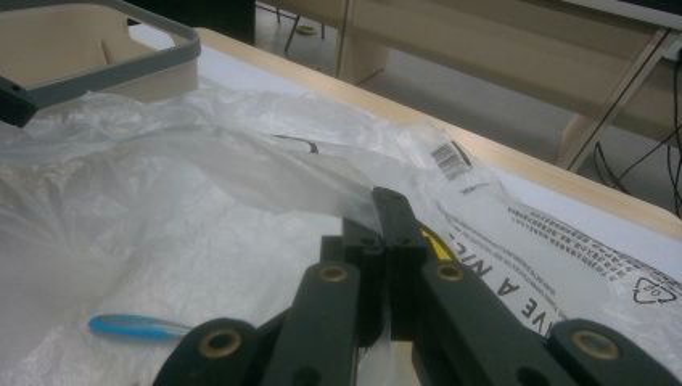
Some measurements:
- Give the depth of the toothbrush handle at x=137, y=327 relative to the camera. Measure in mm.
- about 213 millimetres
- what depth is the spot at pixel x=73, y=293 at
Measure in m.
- about 0.22 metres
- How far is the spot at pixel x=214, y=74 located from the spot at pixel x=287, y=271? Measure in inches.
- about 14 inches
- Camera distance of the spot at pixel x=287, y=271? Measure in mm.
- about 257 millimetres
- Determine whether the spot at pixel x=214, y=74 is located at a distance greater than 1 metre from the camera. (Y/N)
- N
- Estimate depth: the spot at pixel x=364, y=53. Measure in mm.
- about 2022 millimetres
